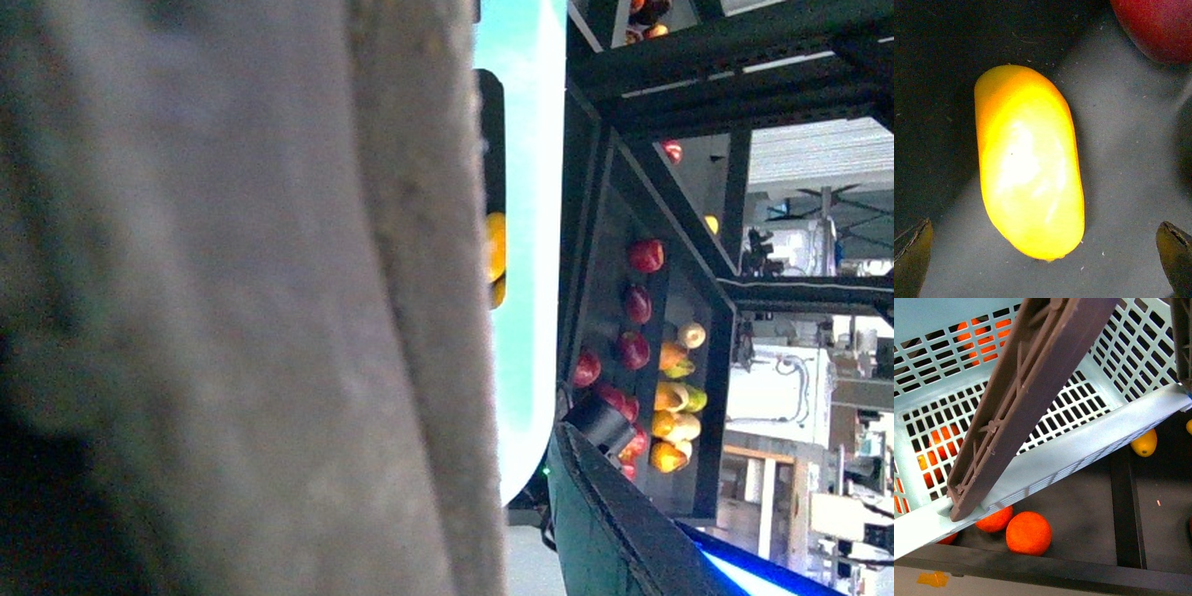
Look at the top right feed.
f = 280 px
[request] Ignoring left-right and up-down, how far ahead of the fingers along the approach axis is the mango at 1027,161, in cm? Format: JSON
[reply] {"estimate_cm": 5.0}
